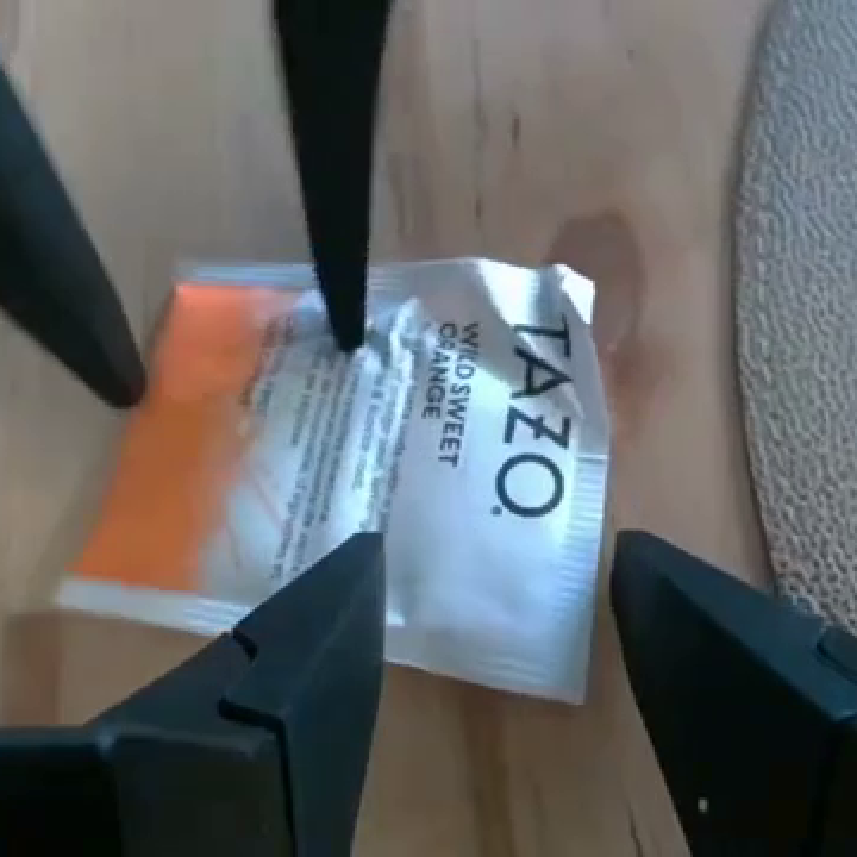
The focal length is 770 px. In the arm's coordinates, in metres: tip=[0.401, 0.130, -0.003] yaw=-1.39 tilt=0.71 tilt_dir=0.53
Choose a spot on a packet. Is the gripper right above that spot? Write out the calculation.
Packet: at (429, 439)
Where the gripper would land: (513, 562)
Offset right in the picture ~ -0.012 m
Offset up in the picture ~ 0.019 m
Picture right, in the arm's axes = (cos(yaw), sin(yaw)) = (cos(-1.39), sin(-1.39)) = (0.180, -0.984)
Picture up, in the arm's axes = (-sin(yaw), cos(yaw)) = (0.984, 0.180)
Move = offset right * picture right + offset up * picture up = -0.012 * (0.180, -0.984) + 0.019 * (0.984, 0.180) = (0.017, 0.015) m
New position = tip + move = (0.401, 0.130) + (0.017, 0.015) = (0.418, 0.145) m
Length of the move = sqrt(0.017**2 + 0.015**2) = 0.023 m
Lined up (within 0.02 m)? 0.023 >= 0.02, so no
